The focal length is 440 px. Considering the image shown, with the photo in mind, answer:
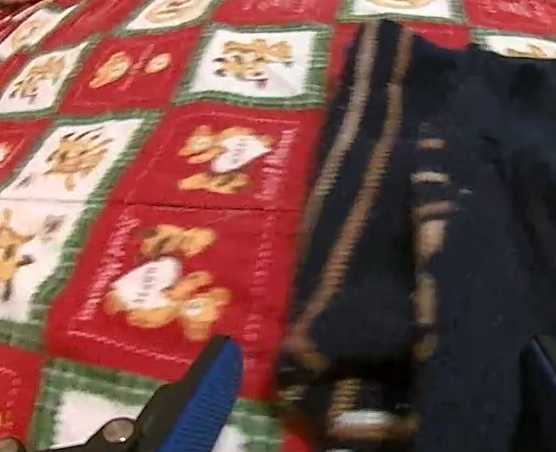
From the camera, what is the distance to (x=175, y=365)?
0.143 m

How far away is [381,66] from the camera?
19.9 cm

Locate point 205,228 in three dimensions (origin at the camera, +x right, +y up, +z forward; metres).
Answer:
(-0.031, -0.001, 0.185)

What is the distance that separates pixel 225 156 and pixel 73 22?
0.287 m

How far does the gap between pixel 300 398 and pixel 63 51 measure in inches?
13.76

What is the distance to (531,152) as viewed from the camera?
151 millimetres

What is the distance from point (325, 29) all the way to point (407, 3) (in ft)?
0.245

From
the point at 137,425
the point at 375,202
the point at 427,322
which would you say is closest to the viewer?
the point at 137,425

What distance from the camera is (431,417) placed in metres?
0.091

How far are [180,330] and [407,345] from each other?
0.267 feet

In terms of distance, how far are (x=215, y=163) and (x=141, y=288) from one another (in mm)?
75

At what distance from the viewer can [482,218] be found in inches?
5.12

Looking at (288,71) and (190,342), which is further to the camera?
(288,71)

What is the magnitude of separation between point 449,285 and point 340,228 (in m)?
0.051

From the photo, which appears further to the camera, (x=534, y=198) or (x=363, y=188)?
(x=363, y=188)

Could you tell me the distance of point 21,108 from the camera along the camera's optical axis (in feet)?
0.946

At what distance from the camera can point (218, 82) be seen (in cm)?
25.9

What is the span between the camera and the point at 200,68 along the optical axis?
27.1cm

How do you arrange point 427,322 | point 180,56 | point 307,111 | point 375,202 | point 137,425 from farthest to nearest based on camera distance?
point 180,56 > point 307,111 > point 375,202 > point 427,322 > point 137,425

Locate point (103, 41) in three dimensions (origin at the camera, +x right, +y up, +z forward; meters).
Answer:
(-0.153, 0.149, 0.322)

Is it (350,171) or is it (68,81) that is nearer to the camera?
(350,171)

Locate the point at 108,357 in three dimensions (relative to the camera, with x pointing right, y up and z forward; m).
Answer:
(-0.064, -0.047, 0.147)

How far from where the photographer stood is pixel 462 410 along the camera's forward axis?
3.57 inches
